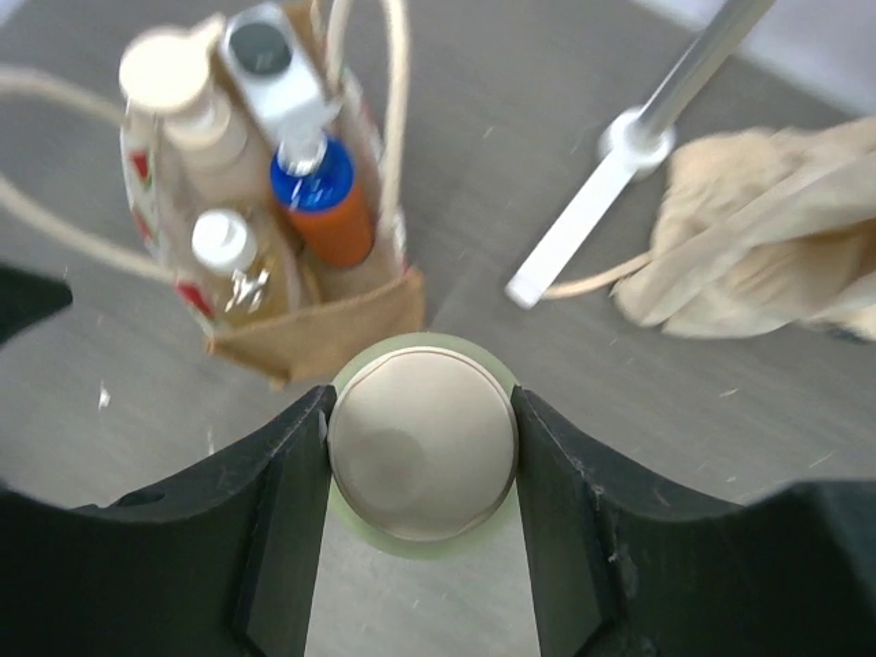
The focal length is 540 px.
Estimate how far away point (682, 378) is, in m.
0.46
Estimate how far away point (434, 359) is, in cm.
13.3
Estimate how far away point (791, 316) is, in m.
0.28
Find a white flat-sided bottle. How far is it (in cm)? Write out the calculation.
Pixel: (267, 62)
Edges: (238, 91), (307, 54)
Apparent size = sqrt((307 - 238)**2 + (91 - 54)**2) = 78 px
Actual size ~ 4.9 cm
Depth = focal length * actual size / apparent size = 540 * 4.9 / 78 = 33.9 cm
